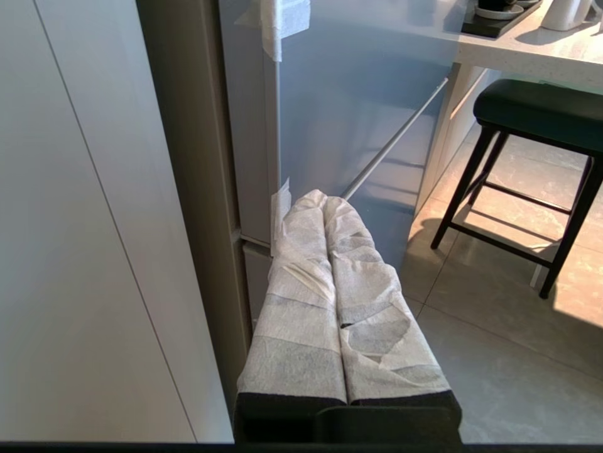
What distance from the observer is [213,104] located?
0.295m

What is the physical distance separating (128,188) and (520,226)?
1624 millimetres

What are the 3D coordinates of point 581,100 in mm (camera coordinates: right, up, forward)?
(698, 315, 1052)

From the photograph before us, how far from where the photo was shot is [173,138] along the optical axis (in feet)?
1.077

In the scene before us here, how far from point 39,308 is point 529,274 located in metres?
1.498

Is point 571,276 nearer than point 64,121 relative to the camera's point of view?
No

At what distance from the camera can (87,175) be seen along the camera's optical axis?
0.252 meters

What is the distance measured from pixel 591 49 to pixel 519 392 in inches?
33.48

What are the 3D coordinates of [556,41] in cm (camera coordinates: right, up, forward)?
(46.9, 34.0, 77.5)

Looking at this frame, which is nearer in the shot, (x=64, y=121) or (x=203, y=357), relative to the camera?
(x=64, y=121)

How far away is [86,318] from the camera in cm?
30.5

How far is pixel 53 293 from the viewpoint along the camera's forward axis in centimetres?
27.5

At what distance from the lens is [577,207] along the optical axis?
1.168 metres

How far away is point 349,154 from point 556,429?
3.387ft

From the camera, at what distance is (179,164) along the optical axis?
344mm

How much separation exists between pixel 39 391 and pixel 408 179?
2.145 ft

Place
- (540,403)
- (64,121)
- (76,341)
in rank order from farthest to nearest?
(540,403) → (76,341) → (64,121)

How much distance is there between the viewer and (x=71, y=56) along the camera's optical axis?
0.706 ft

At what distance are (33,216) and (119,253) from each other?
6.9 centimetres

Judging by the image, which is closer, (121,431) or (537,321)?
(121,431)

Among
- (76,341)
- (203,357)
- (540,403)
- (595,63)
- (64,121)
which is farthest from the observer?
(540,403)

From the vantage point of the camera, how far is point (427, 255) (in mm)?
1466

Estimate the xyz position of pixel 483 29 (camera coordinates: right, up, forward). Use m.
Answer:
(0.348, 0.377, 0.801)
